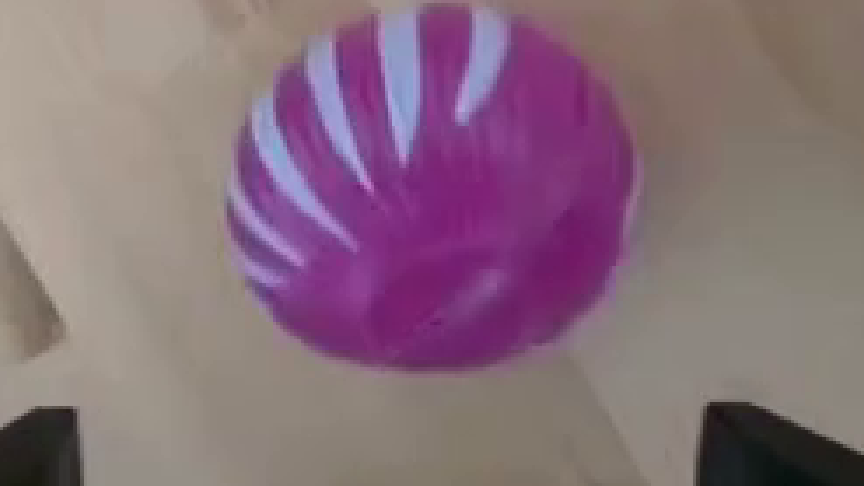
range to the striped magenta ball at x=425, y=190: 0.132 m
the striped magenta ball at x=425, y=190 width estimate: 0.051 m
